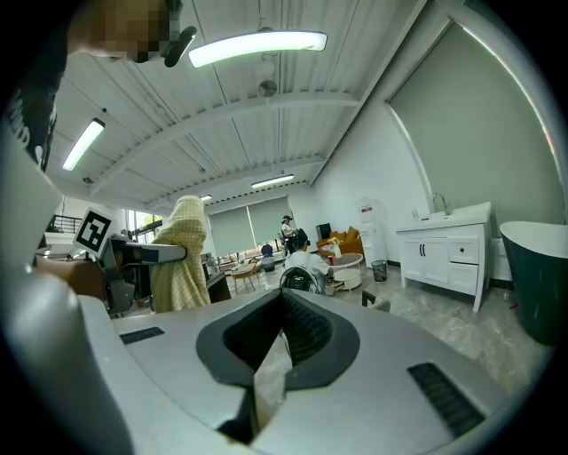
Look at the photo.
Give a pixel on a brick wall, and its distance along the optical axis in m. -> I don't see any brick wall in this image.
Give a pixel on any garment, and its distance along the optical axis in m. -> (184, 283), 0.2 m
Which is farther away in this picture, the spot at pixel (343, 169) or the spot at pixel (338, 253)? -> The spot at pixel (343, 169), by depth.
